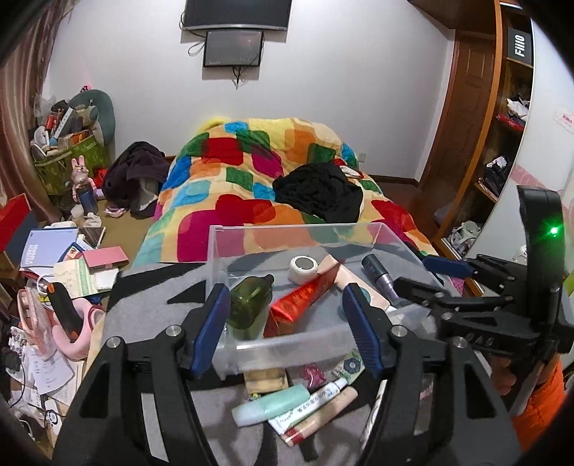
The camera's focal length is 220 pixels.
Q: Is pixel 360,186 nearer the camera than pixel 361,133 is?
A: Yes
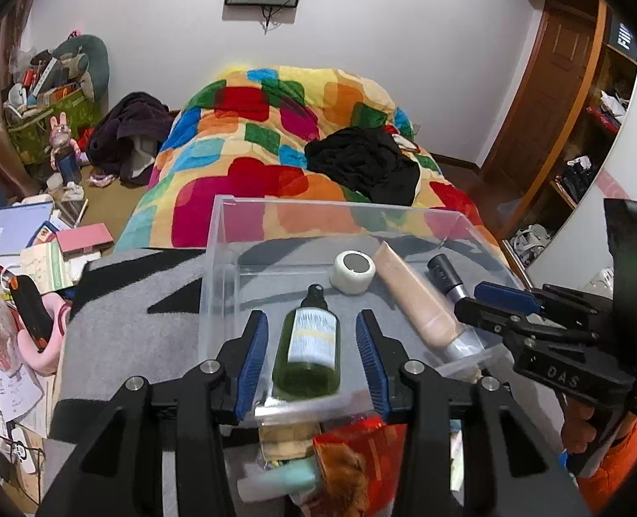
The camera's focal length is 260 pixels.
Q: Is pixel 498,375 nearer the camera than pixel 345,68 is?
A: Yes
